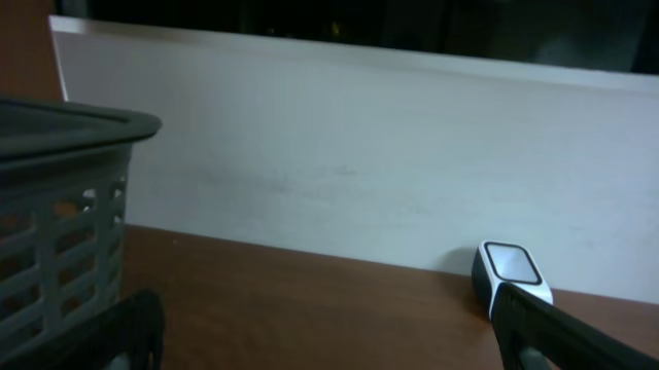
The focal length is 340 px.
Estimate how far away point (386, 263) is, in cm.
64.2
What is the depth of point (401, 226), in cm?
62.6
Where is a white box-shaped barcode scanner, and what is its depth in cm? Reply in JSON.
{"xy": [505, 263], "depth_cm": 52.8}
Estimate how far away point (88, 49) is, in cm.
60.0
